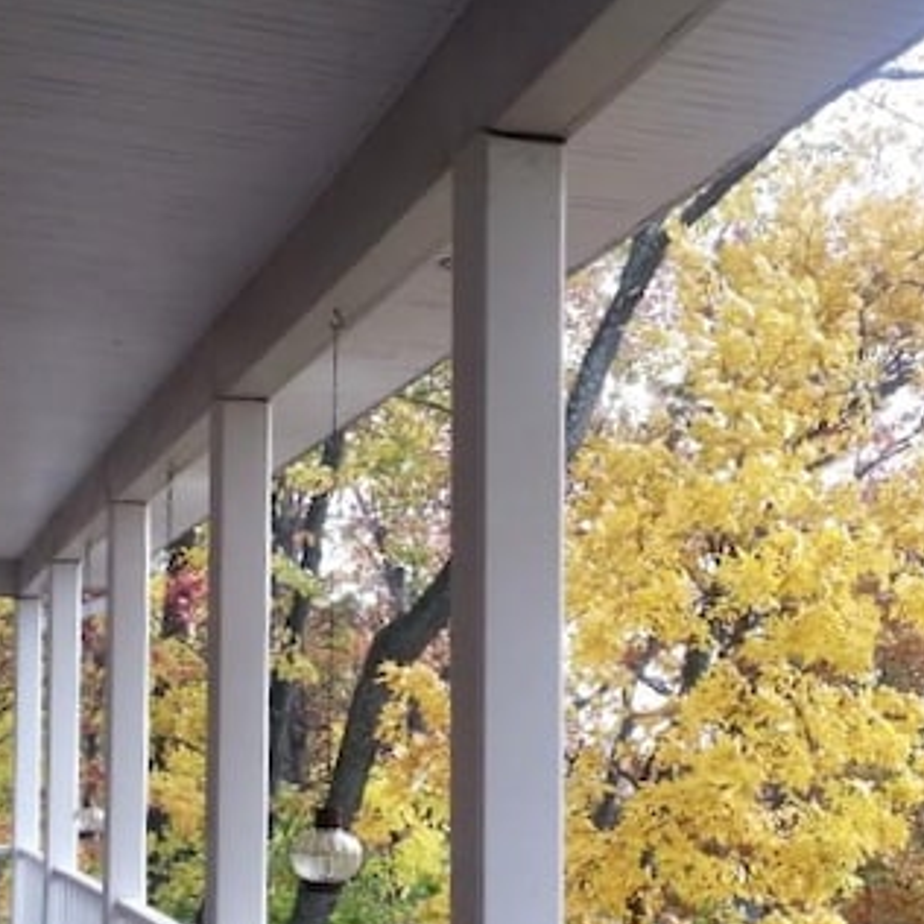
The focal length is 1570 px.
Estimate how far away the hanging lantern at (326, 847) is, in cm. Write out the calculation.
Edge pixels: (340, 816), (295, 877)
Real size ≈ 19.9 cm
Apparent size = √((340 − 295)² + (877 − 816)²) = 76 px
Depth = focal length × real size / apparent size = 1570 × 19.9 / 76 = 411.1 cm
